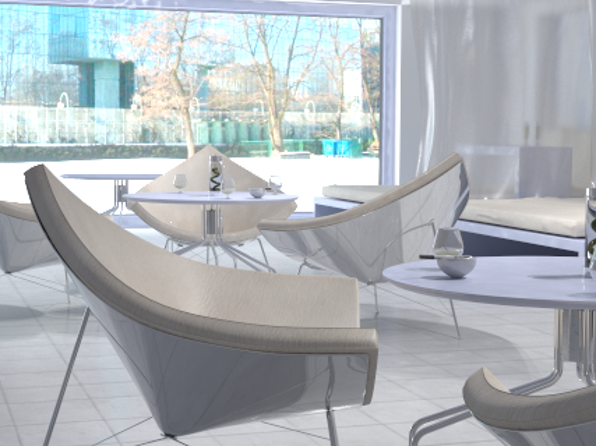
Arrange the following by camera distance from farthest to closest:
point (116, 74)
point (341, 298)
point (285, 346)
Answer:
point (116, 74) → point (341, 298) → point (285, 346)

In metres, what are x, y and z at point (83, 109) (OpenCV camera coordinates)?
(-2.09, -1.11, 12.09)

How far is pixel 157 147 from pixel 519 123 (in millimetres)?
4904

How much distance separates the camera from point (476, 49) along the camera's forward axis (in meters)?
8.26

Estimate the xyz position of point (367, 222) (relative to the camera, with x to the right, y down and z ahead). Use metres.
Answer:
(0.28, 0.00, 4.92)

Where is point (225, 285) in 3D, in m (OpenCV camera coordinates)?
(-0.18, 0.15, 3.06)

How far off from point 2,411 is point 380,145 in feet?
26.0

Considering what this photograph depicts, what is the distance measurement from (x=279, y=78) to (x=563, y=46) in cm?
463

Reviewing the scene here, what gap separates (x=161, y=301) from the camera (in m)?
2.91

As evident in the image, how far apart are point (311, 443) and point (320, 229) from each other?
1723 mm

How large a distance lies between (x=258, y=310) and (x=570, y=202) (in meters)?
5.19

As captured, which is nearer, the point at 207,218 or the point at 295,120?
the point at 207,218

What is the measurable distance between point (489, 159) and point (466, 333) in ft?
11.3

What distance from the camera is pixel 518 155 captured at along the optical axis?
27.6 feet

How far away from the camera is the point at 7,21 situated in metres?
11.8

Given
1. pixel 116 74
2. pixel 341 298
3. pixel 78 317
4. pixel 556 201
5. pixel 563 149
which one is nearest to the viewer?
pixel 341 298

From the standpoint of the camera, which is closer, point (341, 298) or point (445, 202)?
point (341, 298)

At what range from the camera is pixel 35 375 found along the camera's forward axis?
4.23m

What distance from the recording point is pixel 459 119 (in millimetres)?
8313

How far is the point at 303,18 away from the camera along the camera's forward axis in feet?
41.6

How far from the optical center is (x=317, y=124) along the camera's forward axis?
42.0 feet

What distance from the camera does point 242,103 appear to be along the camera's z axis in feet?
41.2

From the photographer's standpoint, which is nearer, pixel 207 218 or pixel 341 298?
pixel 341 298
